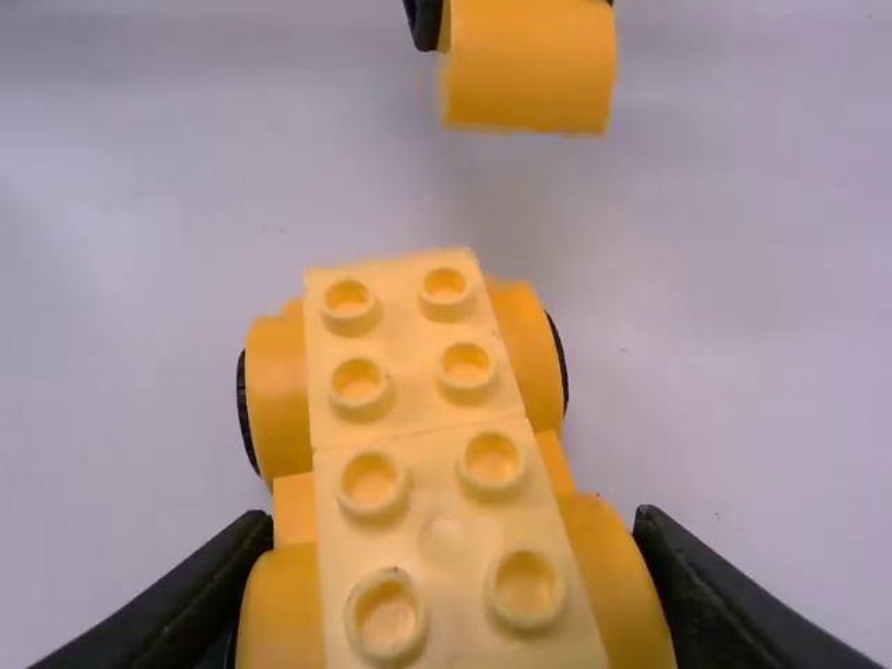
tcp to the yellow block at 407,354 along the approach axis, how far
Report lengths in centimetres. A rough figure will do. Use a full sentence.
The gripper's remaining advance to be level with the yellow block at 407,354 is 1 cm.
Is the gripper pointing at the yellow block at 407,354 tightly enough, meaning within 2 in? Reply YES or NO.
YES
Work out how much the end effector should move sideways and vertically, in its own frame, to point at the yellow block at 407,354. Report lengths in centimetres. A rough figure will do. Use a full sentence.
The alignment correction needed for the yellow block at 407,354 in gripper coordinates is 1 cm left and 3 cm up.
